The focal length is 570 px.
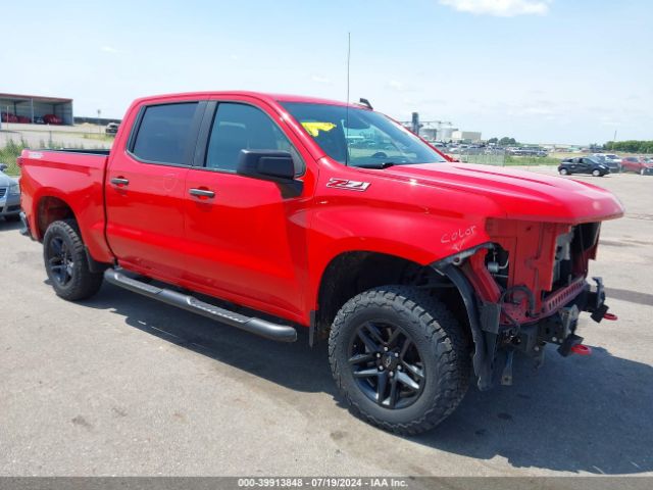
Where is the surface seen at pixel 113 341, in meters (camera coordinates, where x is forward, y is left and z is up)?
(4.68, 1.76, -0.80)

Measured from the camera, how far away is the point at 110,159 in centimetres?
493

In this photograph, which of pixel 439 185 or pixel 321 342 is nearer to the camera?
pixel 439 185

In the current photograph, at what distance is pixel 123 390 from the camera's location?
3.81m

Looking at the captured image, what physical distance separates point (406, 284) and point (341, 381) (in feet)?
2.52

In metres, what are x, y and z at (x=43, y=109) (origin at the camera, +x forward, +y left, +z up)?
(78.94, 39.50, 18.86)

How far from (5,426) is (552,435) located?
3250mm

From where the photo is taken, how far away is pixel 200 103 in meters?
4.39

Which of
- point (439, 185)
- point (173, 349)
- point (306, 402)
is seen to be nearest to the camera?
point (439, 185)

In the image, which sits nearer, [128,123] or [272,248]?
[272,248]

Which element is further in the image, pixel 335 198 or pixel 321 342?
pixel 321 342

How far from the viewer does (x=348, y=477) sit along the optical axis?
293 cm

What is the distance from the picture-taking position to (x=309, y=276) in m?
3.60

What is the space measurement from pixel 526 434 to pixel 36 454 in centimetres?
281

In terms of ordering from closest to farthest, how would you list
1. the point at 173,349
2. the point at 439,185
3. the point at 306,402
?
1. the point at 439,185
2. the point at 306,402
3. the point at 173,349

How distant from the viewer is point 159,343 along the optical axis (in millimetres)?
4664

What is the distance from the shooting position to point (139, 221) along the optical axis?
4.65 meters

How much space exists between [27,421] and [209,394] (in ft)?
3.57

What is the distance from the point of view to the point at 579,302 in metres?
3.85

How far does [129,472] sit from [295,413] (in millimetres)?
1058

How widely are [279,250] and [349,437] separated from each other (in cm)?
125

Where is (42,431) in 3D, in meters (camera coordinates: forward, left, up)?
(3.28, 1.65, -1.08)

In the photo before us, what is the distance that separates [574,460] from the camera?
124 inches
